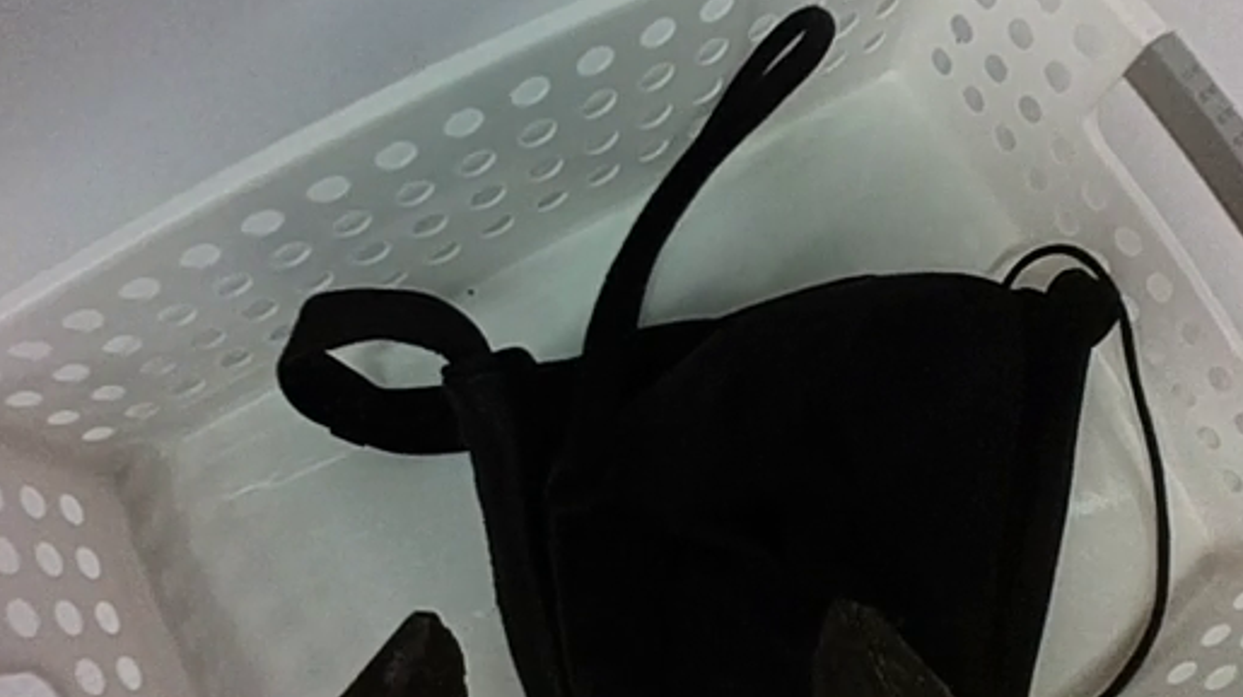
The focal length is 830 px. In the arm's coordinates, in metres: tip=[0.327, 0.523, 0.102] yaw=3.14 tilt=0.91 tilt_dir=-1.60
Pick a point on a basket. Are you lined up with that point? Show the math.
Basket: at (126, 526)
Spot straight below the gripper: (628, 628)
Offset right in the picture ≈ -0.137 m
Offset up in the picture ≈ 0.016 m
Picture right, in the arm's axes = (cos(yaw), sin(yaw)) = (cos(3.14), sin(3.14)) = (-1.000, 0.002)
Picture up, in the arm's axes = (-sin(yaw), cos(yaw)) = (-0.002, -1.000)
Move = offset right × picture right + offset up × picture up = -0.137 × (-1.000, 0.002) + 0.016 × (-0.002, -1.000) = (0.137, -0.016) m
Goal = tip + move = (0.327, 0.523) + (0.137, -0.016) = (0.464, 0.507) m
Distance to move = √(0.137² + (-0.016)²) = 0.138 m
Lined up (within 0.02 m)? 0.138 ≥ 0.02, so no
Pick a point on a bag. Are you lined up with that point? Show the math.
Bag: at (860, 437)
Spot straight below the gripper: (628, 628)
Offset right in the picture ≈ 0.046 m
Offset up in the picture ≈ 0.037 m
Picture right, in the arm's axes = (cos(yaw), sin(yaw)) = (cos(3.14), sin(3.14)) = (-1.000, 0.002)
Picture up, in the arm's axes = (-sin(yaw), cos(yaw)) = (-0.002, -1.000)
Move = offset right × picture right + offset up × picture up = 0.046 × (-1.000, 0.002) + 0.037 × (-0.002, -1.000) = (-0.046, -0.037) m
Goal = tip + move = (0.327, 0.523) + (-0.046, -0.037) = (0.281, 0.486) m
Distance to move = √((-0.046)² + (-0.037)²) = 0.059 m
Lined up (within 0.02 m)? 0.059 ≥ 0.02, so no
